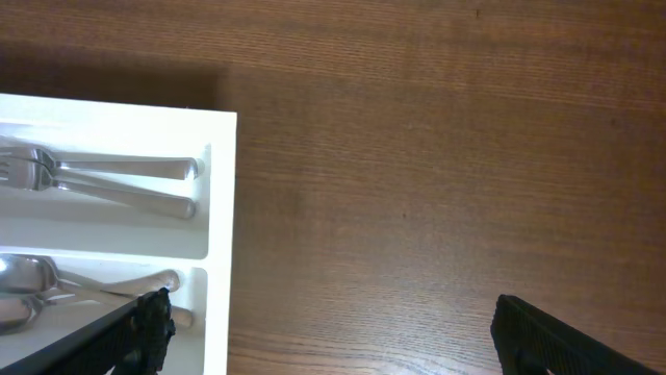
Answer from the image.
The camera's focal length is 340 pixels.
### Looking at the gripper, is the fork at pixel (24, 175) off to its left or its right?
left

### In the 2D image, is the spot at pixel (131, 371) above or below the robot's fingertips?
below

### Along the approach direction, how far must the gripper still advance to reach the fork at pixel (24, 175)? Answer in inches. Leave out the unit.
8.0

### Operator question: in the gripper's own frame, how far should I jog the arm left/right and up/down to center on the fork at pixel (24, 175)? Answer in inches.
left 10.8, then down 1.8

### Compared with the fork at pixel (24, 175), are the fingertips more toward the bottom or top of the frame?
bottom

